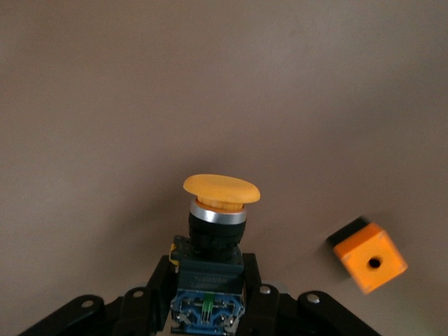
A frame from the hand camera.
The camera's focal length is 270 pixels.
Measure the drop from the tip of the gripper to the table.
approximately 0.277 m

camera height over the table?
approximately 0.426 m

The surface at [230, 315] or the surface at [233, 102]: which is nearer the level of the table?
the surface at [233, 102]

